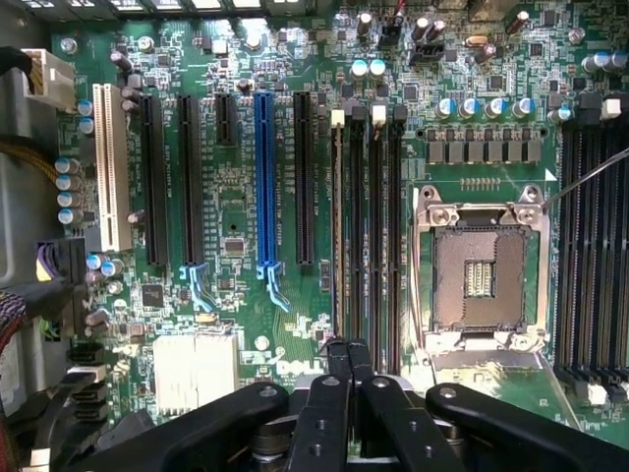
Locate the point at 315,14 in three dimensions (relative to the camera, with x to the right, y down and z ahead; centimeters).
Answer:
(0.1, -11.9, 20.3)

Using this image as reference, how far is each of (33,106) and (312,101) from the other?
14.5 cm

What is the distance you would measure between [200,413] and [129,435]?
0.365 feet

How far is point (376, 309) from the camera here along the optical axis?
0.212 metres

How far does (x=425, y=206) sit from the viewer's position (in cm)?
20.8

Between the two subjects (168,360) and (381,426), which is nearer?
(381,426)

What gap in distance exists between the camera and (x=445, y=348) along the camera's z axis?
0.211 m

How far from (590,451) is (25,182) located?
245 millimetres

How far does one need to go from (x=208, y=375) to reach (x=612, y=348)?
225 mm

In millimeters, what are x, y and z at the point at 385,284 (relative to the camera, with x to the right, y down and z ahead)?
(39, 24, 211)

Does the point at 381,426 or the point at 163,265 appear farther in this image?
the point at 163,265

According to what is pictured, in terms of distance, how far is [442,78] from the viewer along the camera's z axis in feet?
0.669

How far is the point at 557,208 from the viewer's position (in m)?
0.209

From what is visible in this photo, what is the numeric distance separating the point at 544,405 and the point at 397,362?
88 millimetres

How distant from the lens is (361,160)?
20.6 cm

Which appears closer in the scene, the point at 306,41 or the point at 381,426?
the point at 381,426

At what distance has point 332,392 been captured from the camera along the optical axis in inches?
4.08

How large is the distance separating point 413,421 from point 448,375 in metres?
0.142

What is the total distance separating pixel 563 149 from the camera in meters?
0.205

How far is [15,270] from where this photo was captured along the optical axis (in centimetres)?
18.9

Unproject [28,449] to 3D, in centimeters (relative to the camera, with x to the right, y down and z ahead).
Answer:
(-13.3, 9.8, 17.9)
